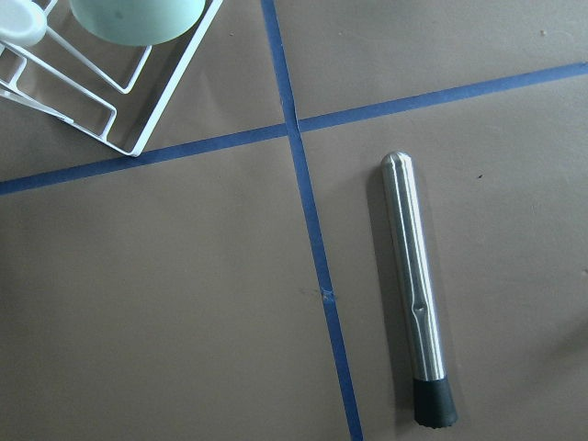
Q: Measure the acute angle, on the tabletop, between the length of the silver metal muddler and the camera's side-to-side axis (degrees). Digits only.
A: 82
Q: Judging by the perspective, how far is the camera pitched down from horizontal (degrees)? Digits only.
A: 88
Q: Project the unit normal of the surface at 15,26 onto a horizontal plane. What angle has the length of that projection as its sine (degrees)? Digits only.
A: 2
